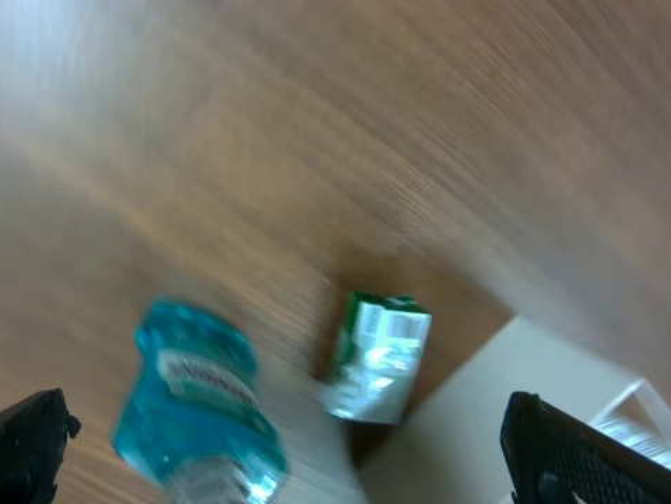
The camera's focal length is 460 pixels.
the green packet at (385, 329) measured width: 0.057 m.
